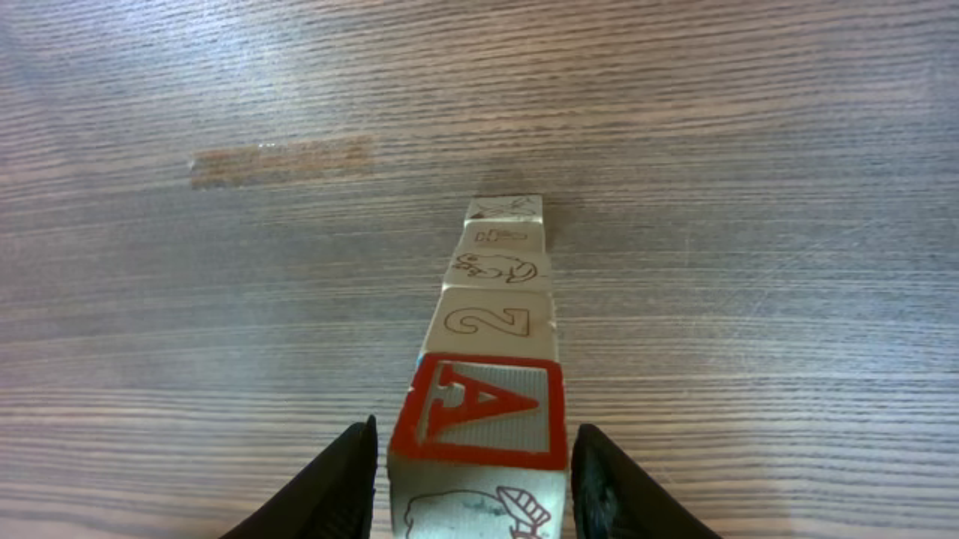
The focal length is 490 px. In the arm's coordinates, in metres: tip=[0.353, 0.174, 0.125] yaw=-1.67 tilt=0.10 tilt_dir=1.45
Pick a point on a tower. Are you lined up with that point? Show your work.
Tower: pixel (498, 318)
Going straight down, the gripper lands at: (473, 446)
Offset right in the picture ≈ 0.003 m
Offset up in the picture ≈ 0.011 m
Picture right, in the arm's axes = (cos(yaw), sin(yaw)) = (cos(-1.67), sin(-1.67)) = (-0.099, -0.995)
Picture up, in the arm's axes = (-sin(yaw), cos(yaw)) = (0.995, -0.099)
Move = offset right * picture right + offset up * picture up = 0.003 * (-0.099, -0.995) + 0.011 * (0.995, -0.099) = (0.011, -0.004) m
New position = tip + move = (0.353, 0.174) + (0.011, -0.004) = (0.364, 0.170) m
Distance to move = sqrt(0.011^2 + (-0.004)^2) = 0.012 m
Lined up (within 0.02 m)? 0.012 < 0.02, so yes
